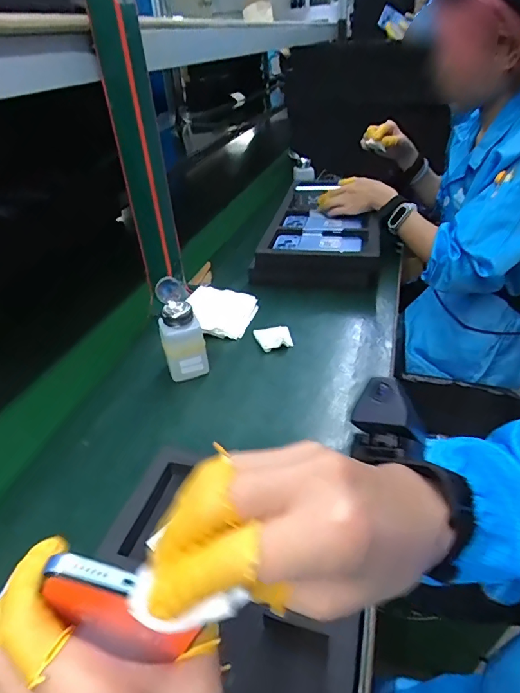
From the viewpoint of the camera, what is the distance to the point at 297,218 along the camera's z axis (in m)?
0.92

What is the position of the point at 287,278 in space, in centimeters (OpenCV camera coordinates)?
(5.0, -12.2, 78.1)

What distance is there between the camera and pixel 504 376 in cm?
89.8

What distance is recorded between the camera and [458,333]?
0.87 metres

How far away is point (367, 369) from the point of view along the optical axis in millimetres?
592

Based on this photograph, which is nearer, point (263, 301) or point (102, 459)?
point (102, 459)

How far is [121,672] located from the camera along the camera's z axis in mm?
187

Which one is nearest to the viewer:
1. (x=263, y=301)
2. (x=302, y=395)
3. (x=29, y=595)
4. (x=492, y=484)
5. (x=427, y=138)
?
(x=29, y=595)

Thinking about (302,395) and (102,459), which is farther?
(302,395)

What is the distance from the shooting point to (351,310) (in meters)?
0.73

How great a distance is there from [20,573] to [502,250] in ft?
2.45

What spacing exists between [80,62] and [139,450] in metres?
0.46

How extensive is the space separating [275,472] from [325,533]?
0.103 ft

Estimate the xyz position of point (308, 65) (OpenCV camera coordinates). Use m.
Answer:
(0.123, -0.712, 1.109)

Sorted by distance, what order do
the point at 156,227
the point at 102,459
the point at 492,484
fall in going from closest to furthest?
1. the point at 492,484
2. the point at 102,459
3. the point at 156,227

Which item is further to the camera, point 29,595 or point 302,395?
point 302,395

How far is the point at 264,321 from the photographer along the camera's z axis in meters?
0.71

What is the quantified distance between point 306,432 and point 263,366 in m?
0.12

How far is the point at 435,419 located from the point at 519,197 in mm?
388

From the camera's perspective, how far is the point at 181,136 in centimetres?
233.3

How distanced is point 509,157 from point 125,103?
560 millimetres

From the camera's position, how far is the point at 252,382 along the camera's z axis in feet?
1.90

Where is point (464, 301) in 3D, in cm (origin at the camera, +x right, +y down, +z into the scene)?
(38.2, -8.5, 81.9)
